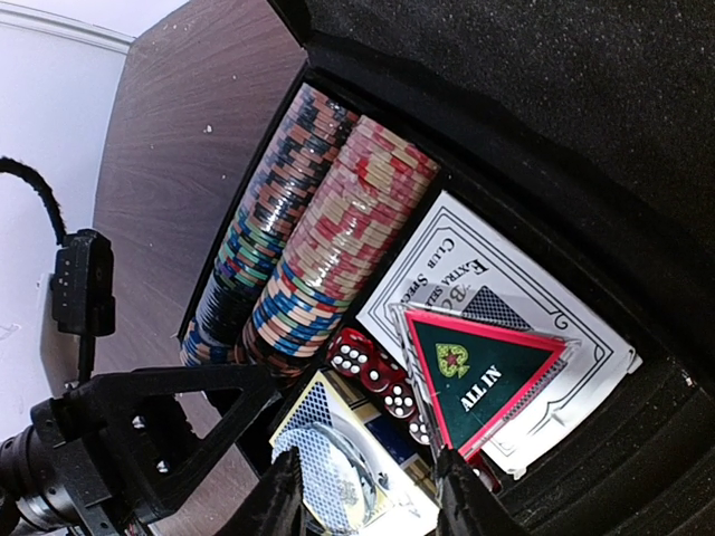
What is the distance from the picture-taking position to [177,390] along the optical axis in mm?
143

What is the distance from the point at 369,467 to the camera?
152mm

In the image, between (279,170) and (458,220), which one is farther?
(279,170)

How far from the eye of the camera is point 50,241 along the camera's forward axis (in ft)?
1.575

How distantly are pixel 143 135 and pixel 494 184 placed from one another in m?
0.421

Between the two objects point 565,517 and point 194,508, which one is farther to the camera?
point 194,508

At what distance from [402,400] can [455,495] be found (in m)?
0.081

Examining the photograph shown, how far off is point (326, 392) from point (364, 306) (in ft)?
0.151

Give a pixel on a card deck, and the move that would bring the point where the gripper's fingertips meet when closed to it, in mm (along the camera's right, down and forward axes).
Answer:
(324, 430), offset (-20, 23, 75)

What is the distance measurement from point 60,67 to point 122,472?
2.135 ft

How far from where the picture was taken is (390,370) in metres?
0.156

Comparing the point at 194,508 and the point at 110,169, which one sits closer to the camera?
the point at 194,508

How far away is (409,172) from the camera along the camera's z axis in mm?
132

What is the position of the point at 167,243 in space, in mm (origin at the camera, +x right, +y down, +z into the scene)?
(-184, -20, 323)

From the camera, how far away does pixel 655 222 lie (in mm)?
81

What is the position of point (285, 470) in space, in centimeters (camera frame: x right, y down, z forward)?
(-1.8, 4.8, 7.9)

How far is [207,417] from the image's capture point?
284mm

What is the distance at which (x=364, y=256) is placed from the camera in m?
0.147
